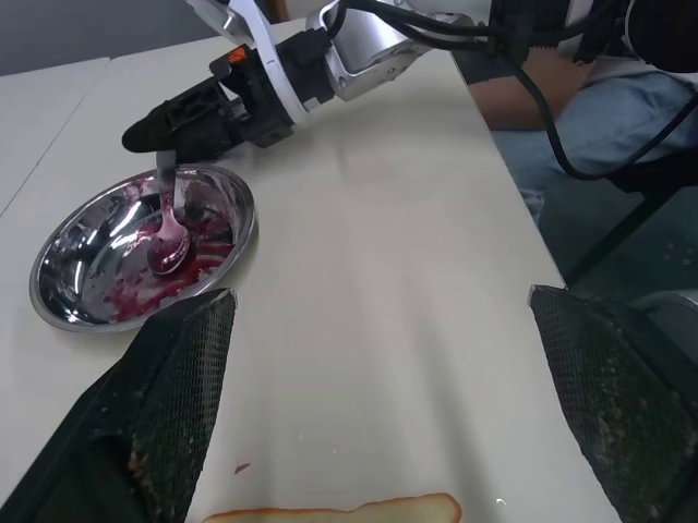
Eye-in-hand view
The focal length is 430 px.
**Question:** Tell me the distance between the spoon at pixel (169, 233) and pixel (429, 339). Report lengths in inches.
**Answer:** 7.2 in.

**Question:** Distance from camera to the spoon at pixel (169, 233): does it exceed 20 in? Yes or no?
**Answer:** No.

**Question:** Pixel (474, 40) and pixel (227, 455): which one is nearer to the camera?
**Answer:** Pixel (227, 455).

**Question:** Which is the far one, pixel (429, 339) or pixel (343, 156)?
**Answer:** Pixel (343, 156).

**Question:** How much farther than pixel (503, 494) is pixel (611, 40) from the camera (inches)?
**Answer:** 4.1 in.

**Question:** From this vantage point, how far off is pixel (664, 450) (inches)?
**Answer:** 2.4 in.

**Question:** How far from pixel (664, 450) is pixel (611, 40) (inches)?
**Answer:** 11.5 in.

**Question:** How far from pixel (503, 494) is pixel (343, 156) (inches)?
**Answer:** 9.3 in.

